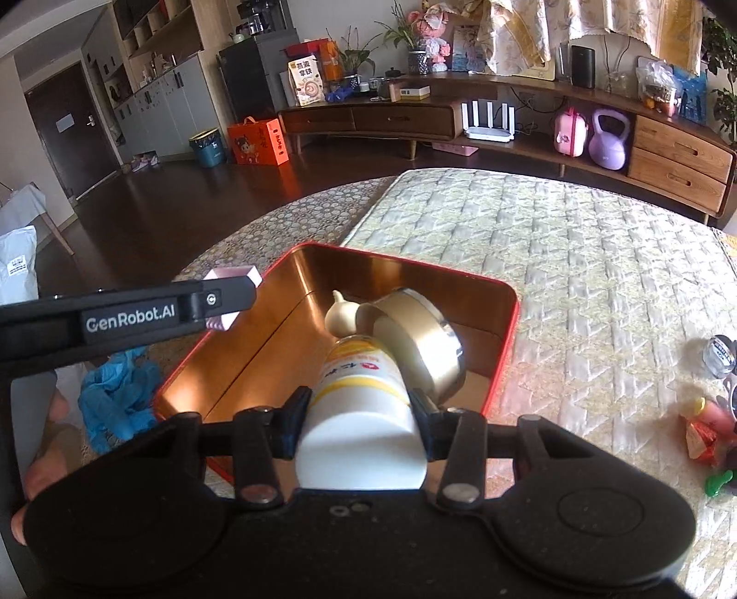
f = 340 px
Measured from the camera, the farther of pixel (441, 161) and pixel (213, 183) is pixel (213, 183).
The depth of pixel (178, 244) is 159 cm.
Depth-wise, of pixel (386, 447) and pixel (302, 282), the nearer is pixel (386, 447).
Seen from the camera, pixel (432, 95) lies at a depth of 146 cm.
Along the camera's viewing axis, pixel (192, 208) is 189 cm out.
